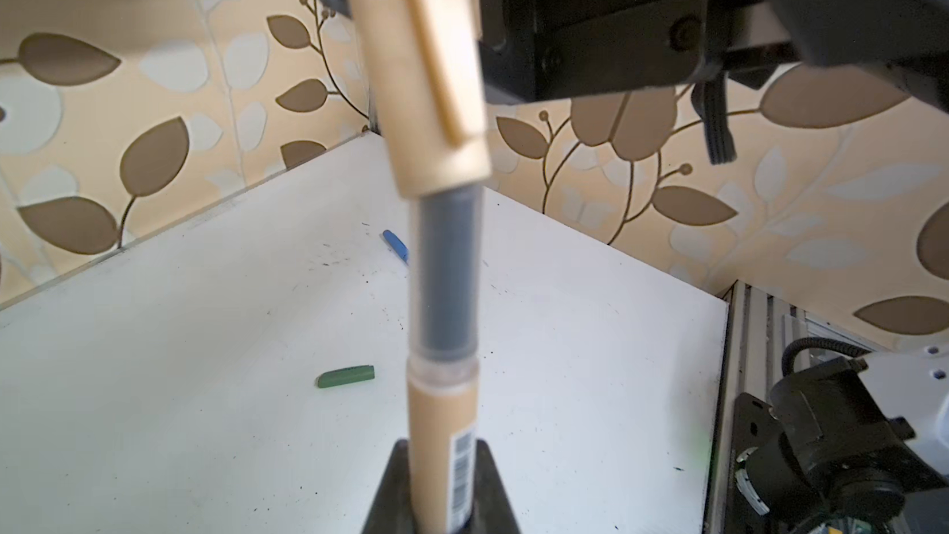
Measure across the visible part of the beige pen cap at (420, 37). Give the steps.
Actual span ~ 1.2 cm
Edge pixels: (362, 51), (473, 26)
Span in pixels = sqrt((473 - 362)**2 + (51 - 26)**2) = 114 px
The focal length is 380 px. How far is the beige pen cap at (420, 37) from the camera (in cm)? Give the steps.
Distance = focal length * actual span / span in pixels = 380 * 1.2 / 114 = 4.0 cm
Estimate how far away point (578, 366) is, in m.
0.452
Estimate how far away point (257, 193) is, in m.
0.629
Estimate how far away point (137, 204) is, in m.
0.531
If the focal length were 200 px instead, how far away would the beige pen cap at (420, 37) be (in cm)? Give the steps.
Distance = focal length * actual span / span in pixels = 200 * 1.2 / 114 = 2.1 cm
